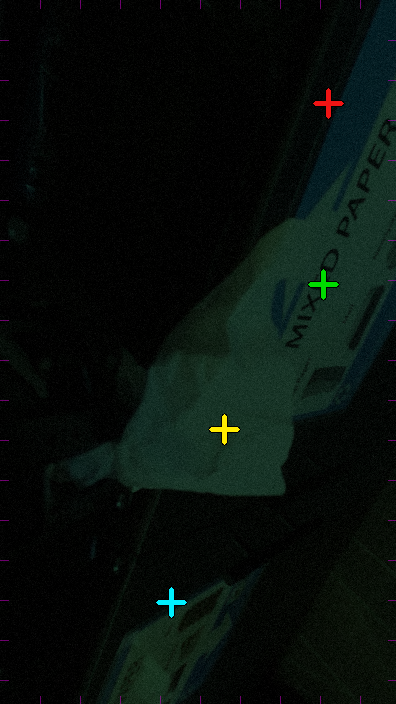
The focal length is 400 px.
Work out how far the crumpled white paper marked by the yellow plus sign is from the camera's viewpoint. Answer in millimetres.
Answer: 128
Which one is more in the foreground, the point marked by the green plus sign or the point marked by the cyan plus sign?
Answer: point marked by the green plus sign
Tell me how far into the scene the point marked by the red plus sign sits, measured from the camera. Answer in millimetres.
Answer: 195
